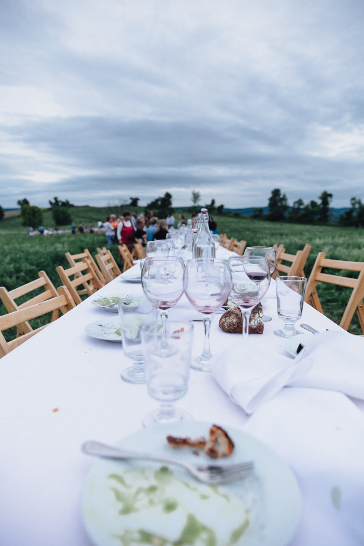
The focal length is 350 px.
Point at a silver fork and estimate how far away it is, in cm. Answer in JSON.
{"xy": [194, 469], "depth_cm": 42.4}
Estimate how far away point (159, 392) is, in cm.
52.1
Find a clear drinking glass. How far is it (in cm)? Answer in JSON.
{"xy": [206, 296], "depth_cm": 67.8}
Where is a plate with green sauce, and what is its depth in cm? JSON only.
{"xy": [186, 498], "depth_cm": 41.0}
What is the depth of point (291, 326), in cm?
95.0
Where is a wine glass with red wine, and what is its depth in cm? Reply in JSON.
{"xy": [249, 284], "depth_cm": 76.0}
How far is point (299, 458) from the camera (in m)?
0.474
